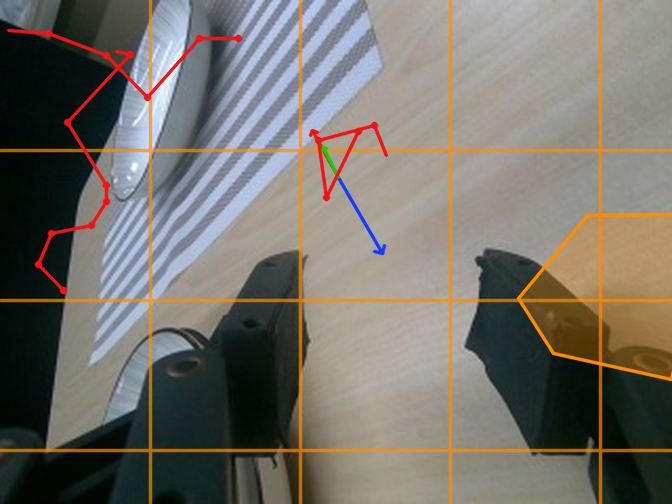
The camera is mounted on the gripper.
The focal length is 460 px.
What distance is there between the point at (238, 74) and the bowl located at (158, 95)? The straight-line distance between the point at (238, 74) and the bowl located at (158, 95) is 15.4 cm.
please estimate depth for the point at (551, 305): Seen from the camera, the point at (551, 305) lies at a depth of 7.2 cm.
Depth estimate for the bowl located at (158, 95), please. Measured from the camera, the bowl located at (158, 95) is 43.0 cm away.
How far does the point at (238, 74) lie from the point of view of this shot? Along the camera's viewing axis, the point at (238, 74) is 31.5 cm out.
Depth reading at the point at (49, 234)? The scene depth at the point at (49, 234) is 146.9 cm.
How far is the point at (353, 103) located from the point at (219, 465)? Measured in 3D, the distance from the point at (353, 103) to the point at (219, 465) is 17.9 cm.
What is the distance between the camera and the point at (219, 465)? The distance from the camera to the point at (219, 465) is 5.0 cm.
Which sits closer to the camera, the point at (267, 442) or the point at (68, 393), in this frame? When the point at (267, 442) and the point at (68, 393) are compared by distance to the camera, the closer is the point at (267, 442).
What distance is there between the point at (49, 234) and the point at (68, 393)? The estimated distance from the point at (68, 393) to the point at (49, 234) is 110.4 cm.
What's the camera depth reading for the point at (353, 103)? The distance between the camera and the point at (353, 103) comes out to 20.4 cm.
